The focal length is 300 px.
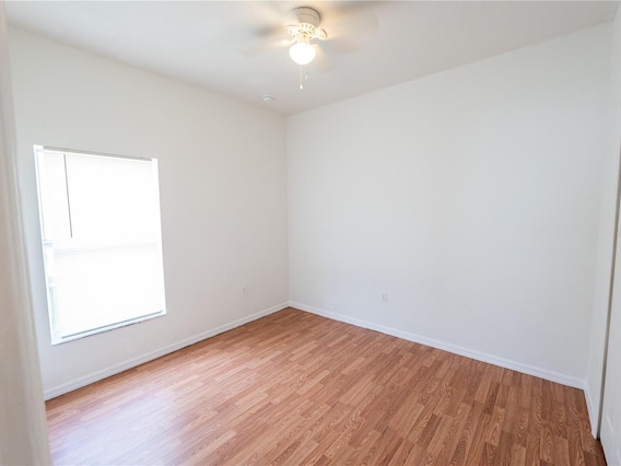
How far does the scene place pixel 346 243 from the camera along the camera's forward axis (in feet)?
12.3

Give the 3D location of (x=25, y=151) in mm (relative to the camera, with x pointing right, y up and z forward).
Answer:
(-2053, 587, 2137)

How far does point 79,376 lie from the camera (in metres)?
2.45

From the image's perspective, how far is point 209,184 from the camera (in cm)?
330

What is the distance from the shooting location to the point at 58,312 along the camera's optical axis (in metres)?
2.35

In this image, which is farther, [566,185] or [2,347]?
[566,185]

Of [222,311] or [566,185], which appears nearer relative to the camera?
[566,185]

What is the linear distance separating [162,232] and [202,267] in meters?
0.59

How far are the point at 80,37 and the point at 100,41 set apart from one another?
12 cm

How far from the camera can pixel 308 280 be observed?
164 inches

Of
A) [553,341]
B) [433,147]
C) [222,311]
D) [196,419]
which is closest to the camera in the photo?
[196,419]

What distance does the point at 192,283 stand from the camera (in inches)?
126

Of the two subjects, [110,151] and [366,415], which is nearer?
[366,415]

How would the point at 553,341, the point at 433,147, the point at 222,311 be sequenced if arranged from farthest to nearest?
the point at 222,311 → the point at 433,147 → the point at 553,341

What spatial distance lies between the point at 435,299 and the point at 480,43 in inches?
89.9

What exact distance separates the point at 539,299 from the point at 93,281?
3.78 metres

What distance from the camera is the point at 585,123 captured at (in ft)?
7.39

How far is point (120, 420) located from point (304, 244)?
2.70 meters

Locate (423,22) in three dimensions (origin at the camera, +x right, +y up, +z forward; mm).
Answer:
(789, 1468, 2088)

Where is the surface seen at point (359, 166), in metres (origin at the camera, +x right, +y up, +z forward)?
(0.57, 0.78, 3.53)

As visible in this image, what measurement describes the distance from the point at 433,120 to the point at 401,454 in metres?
2.78

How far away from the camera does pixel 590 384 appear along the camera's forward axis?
2180mm

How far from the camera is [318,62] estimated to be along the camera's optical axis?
8.67 ft
